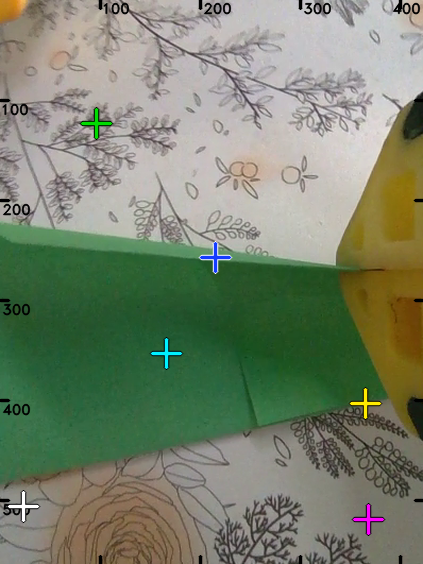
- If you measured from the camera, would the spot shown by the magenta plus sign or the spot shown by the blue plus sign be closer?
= spot shown by the magenta plus sign
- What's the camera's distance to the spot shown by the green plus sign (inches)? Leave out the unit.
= 5.8
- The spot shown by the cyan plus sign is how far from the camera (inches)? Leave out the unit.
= 4.6
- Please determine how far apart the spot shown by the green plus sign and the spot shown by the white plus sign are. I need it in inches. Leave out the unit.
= 4.9
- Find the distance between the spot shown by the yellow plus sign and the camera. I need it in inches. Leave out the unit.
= 3.9
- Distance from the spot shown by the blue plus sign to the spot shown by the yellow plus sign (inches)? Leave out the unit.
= 2.1
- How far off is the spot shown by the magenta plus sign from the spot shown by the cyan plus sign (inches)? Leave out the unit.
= 2.5
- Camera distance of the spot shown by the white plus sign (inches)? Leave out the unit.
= 4.6
